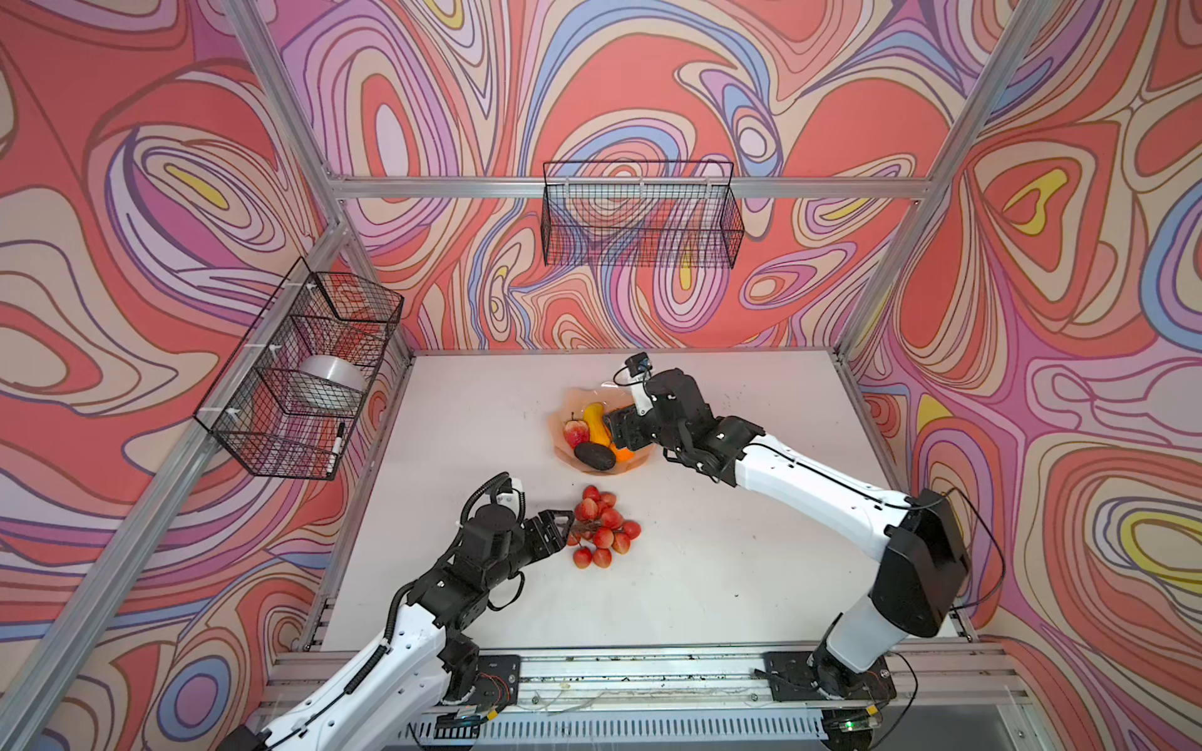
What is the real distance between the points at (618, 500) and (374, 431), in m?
0.629
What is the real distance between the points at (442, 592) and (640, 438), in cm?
35.6
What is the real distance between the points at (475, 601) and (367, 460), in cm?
63.6
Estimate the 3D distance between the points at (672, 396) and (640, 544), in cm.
41.5
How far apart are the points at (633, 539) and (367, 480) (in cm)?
62.0
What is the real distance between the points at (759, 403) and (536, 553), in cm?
67.4
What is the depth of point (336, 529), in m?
0.962
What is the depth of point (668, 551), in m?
0.890
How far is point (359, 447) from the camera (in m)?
1.056
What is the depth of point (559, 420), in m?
1.038
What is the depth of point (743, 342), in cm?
127.7
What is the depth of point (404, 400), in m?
1.138
